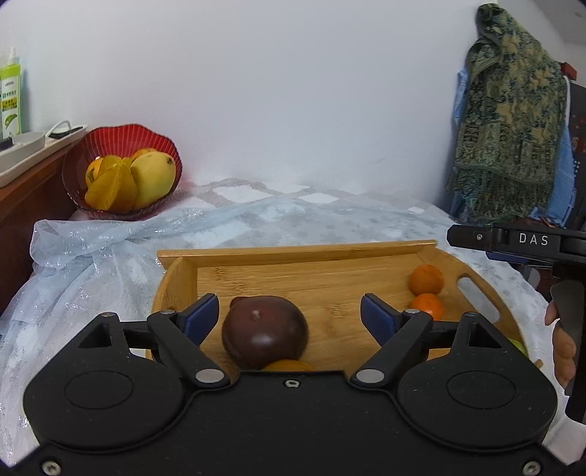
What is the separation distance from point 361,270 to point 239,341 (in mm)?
195

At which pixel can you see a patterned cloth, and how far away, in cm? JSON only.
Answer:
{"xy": [513, 128], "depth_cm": 55.6}

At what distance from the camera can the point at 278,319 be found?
18.9 centimetres

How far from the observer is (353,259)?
1.119 ft

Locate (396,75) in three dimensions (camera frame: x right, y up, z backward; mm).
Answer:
(251, 374, -549)

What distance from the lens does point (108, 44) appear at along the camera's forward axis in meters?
0.371

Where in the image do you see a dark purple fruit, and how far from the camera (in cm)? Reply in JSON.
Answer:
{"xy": [264, 332], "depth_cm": 17.8}

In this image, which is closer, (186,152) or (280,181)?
(186,152)

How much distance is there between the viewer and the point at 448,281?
31.9cm

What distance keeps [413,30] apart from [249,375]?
74.5 centimetres

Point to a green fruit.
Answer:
[517, 346]

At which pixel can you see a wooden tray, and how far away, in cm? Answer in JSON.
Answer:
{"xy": [315, 281], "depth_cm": 29.6}

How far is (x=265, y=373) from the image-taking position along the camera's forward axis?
0.063 m

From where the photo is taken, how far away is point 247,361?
6.75 inches

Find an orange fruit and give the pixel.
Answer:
[287, 365]

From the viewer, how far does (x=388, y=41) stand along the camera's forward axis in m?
0.498

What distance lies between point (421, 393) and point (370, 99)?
64.6 centimetres

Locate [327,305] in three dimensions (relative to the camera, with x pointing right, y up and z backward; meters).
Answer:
(0.036, -0.076, -0.268)

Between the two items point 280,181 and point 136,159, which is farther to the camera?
point 280,181

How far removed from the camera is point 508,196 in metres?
0.632

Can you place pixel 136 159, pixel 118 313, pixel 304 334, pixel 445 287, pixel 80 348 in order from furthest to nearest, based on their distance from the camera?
pixel 136 159 → pixel 445 287 → pixel 118 313 → pixel 304 334 → pixel 80 348

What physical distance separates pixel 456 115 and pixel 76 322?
89.2 cm

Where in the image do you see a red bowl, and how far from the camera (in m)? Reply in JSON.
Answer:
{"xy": [116, 141], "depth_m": 0.425}
